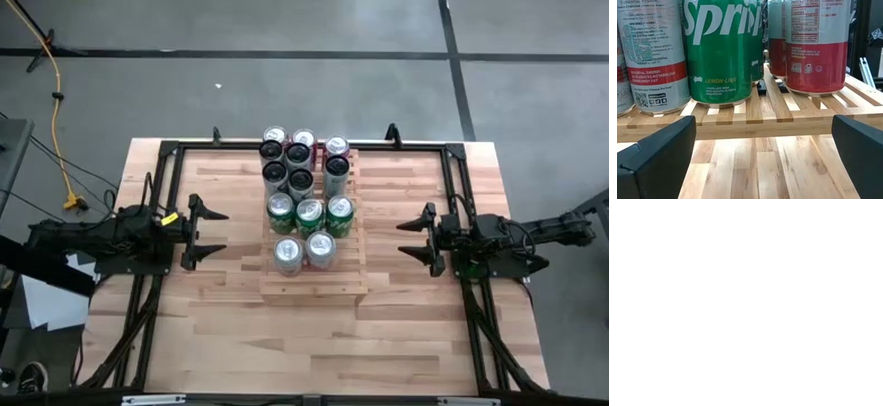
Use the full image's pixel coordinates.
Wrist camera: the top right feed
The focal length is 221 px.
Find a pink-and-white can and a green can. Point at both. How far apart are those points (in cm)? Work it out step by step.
Pink-and-white can: at (816, 32), depth ~ 21.5 cm
Green can: at (721, 39), depth ~ 19.7 cm
Difference in the image plane ~ 9.2 cm
Depth difference = 21.5 - 19.7 = 1.8 cm
Total distance = sqrt(difference in the image plane**2 + depth difference**2) = sqrt(9.2**2 + 1.8**2) = 9.4 cm
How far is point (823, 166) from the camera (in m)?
0.388
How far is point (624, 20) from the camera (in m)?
0.187
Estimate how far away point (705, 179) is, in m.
0.372
